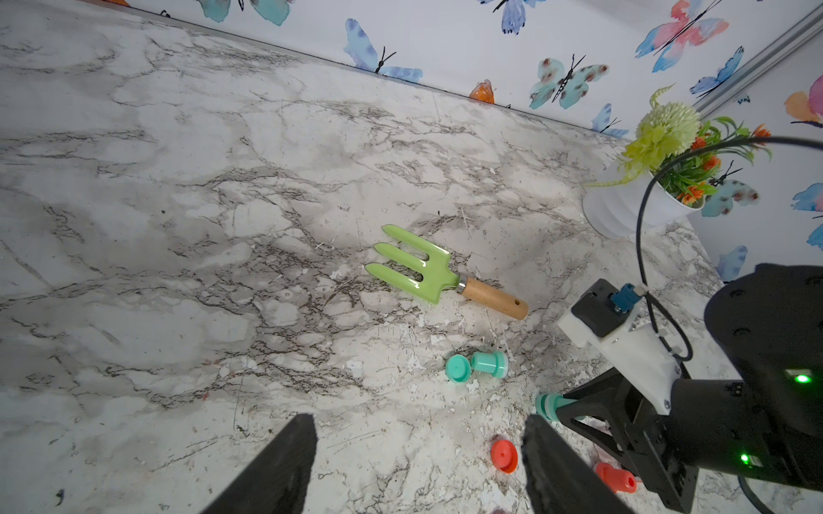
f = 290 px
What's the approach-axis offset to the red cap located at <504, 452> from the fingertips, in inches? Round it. Roughly 5 in ahead of the tips.
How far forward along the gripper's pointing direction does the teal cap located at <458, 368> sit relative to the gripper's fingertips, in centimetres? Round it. Estimated 16 cm.
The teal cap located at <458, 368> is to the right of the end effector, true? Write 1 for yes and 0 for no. 1
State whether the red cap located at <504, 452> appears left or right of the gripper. I'm going with right.
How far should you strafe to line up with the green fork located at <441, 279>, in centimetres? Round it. My estimate is 3 cm right.
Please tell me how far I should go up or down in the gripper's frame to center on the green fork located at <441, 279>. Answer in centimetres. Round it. It's 8 cm down in the gripper's frame.
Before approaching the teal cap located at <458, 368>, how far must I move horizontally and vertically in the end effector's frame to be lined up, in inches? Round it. You'd move 2 in right and 6 in down.
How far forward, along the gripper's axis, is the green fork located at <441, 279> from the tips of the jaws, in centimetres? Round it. It's 23 cm.
